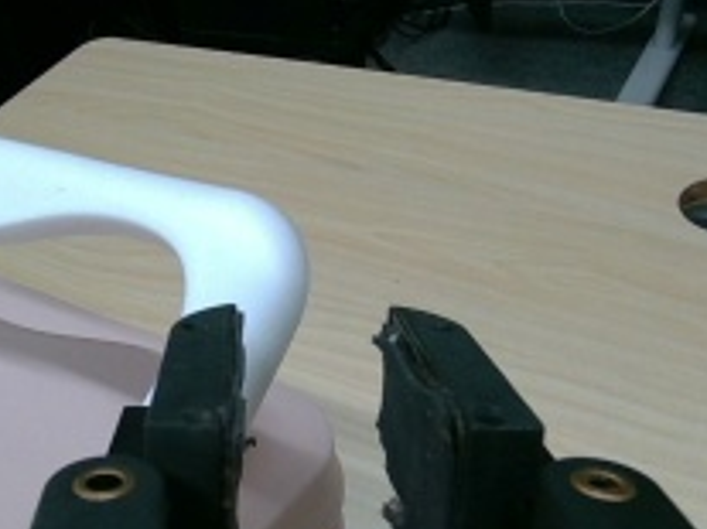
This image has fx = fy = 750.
I need to know which of the spot at (664, 295) and the spot at (609, 493) is farther from the camera.
a. the spot at (609, 493)
b. the spot at (664, 295)
b. the spot at (664, 295)
I need to know which of the spot at (432, 189) and the spot at (70, 63) is farther from the camera.
a. the spot at (70, 63)
b. the spot at (432, 189)
a. the spot at (70, 63)
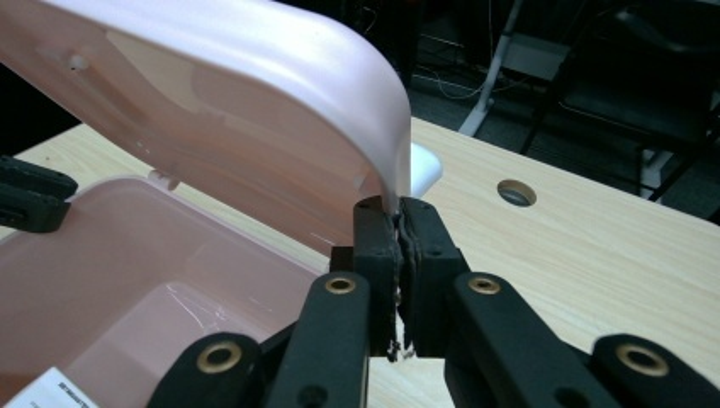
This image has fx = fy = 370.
I need to know which of the spot at (654, 45) and the spot at (513, 63) is farther from the camera.
a. the spot at (654, 45)
b. the spot at (513, 63)
b. the spot at (513, 63)
I need to know which of the spot at (654, 247) and the spot at (189, 311) is farther from the camera.
a. the spot at (189, 311)
b. the spot at (654, 247)
b. the spot at (654, 247)
